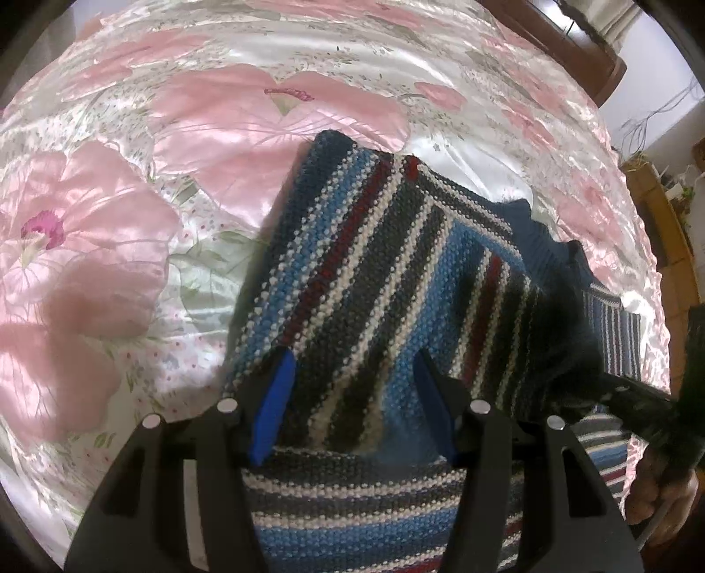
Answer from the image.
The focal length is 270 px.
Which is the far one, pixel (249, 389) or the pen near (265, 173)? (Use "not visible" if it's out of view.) not visible
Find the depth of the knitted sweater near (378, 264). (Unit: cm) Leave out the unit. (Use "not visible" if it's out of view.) 14.5
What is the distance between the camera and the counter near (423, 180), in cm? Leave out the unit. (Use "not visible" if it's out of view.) not visible
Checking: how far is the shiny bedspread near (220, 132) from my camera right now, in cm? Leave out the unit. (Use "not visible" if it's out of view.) 13.9
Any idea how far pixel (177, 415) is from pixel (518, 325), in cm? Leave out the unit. 22.1
